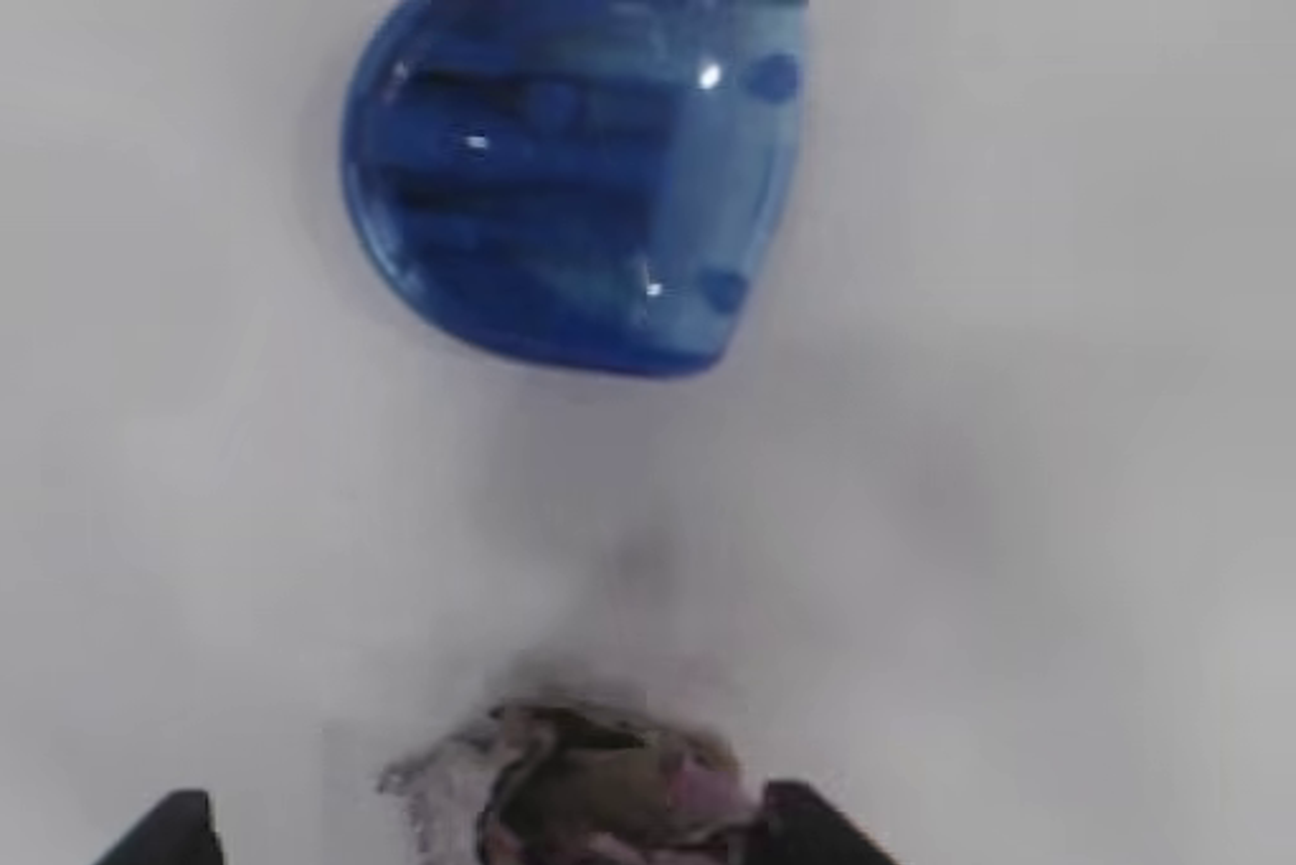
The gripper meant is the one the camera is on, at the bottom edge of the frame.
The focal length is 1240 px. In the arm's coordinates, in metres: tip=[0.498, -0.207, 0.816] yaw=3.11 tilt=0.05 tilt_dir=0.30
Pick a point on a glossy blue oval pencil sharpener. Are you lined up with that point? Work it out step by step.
Glossy blue oval pencil sharpener: at (571, 166)
Where the gripper would land: (480, 755)
Offset right in the picture ≈ 0.007 m
Offset up in the picture ≈ 0.059 m
Picture right, in the arm's axes = (cos(yaw), sin(yaw)) = (cos(3.11), sin(3.11)) = (-1.000, 0.032)
Picture up, in the arm's axes = (-sin(yaw), cos(yaw)) = (-0.032, -1.000)
Move = offset right × picture right + offset up × picture up = 0.007 × (-1.000, 0.032) + 0.059 × (-0.032, -1.000) = (-0.009, -0.059) m
New position = tip + move = (0.498, -0.207) + (-0.009, -0.059) = (0.489, -0.266) m
Distance to move = √((-0.009)² + (-0.059)²) = 0.060 m
Lined up (within 0.02 m)? 0.060 ≥ 0.02, so no
